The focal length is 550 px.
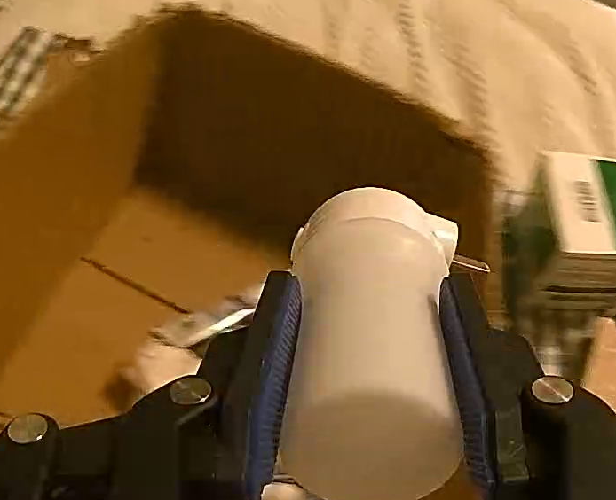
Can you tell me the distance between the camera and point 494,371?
8.7 cm

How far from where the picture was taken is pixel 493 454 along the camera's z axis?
7.4 cm

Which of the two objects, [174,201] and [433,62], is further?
[433,62]

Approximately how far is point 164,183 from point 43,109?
6.86 inches

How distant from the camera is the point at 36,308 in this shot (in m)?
0.306

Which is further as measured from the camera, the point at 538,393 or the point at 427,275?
the point at 427,275

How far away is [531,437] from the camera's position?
0.077 m

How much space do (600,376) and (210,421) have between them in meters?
0.307

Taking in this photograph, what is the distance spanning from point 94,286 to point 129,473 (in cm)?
29.6

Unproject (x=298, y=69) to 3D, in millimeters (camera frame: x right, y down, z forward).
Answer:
(-7, -110, 324)

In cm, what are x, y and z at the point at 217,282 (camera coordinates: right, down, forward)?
(-6.2, 2.3, 36.9)

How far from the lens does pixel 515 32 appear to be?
1.783 feet

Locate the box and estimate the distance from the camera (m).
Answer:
[33, 199], 0.254 m

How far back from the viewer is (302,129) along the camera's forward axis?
350 millimetres

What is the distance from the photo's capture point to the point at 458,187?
32.5 centimetres

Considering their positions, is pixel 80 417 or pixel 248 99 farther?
pixel 248 99

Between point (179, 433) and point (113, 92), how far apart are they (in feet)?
0.868

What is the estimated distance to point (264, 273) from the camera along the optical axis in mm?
383
